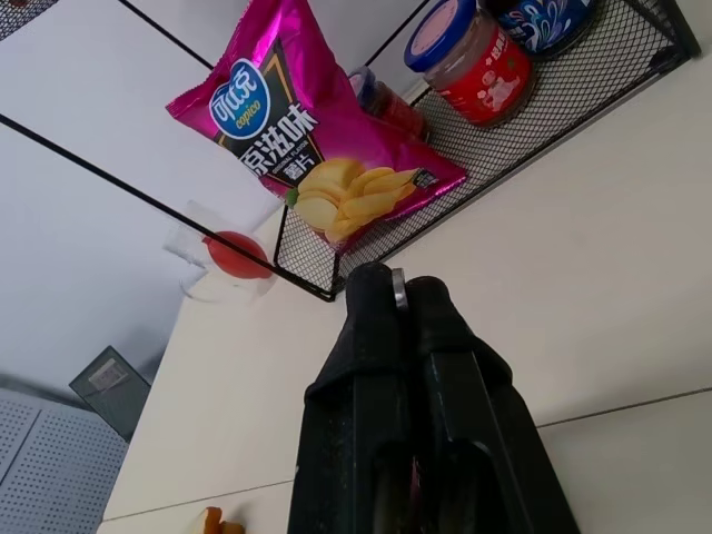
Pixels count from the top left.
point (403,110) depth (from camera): 37.6 centimeters
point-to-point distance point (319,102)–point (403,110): 11.6 centimeters
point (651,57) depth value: 24.0 centimeters
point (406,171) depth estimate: 31.2 centimeters
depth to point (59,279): 88.5 centimeters
